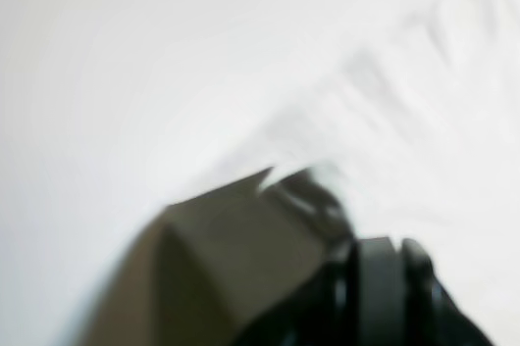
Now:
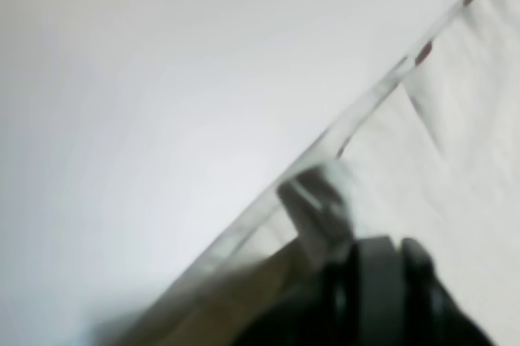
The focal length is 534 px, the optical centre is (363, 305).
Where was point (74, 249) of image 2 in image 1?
[179, 170]
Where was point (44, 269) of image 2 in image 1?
[161, 181]
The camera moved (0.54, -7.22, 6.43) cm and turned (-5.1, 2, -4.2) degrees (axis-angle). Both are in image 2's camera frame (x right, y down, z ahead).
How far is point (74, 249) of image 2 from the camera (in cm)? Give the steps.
In image 1: (179, 170)
Lens distortion: small
With the camera's turn undone = (179, 170) rotated by (5.1, -2, 4.2) degrees = (165, 102)
Shift in y = 102 - 249 = -147 px
Pixels from centre = 102 - 305 = -203 px
Depth = (focal length · move down - pixels from centre · move ahead) / shift = (534 · (-7.22) - (-203) · 6.43) / (-147) = (-3855.48 - (-1305.29)) / (-147) = -2550.19 / (-147) = 17.3 cm
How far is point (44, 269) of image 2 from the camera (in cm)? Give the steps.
In image 1: (161, 181)
Lens distortion: small
With the camera's turn undone = (161, 181) rotated by (5.1, -2, 4.2) degrees = (146, 112)
Shift in y = 112 - 269 = -157 px
Pixels from centre = 112 - 305 = -193 px
Depth = (focal length · move down - pixels from centre · move ahead) / shift = (534 · (-7.22) - (-193) · 6.43) / (-157) = (-3855.48 - (-1240.99)) / (-157) = -2614.49 / (-157) = 16.7 cm
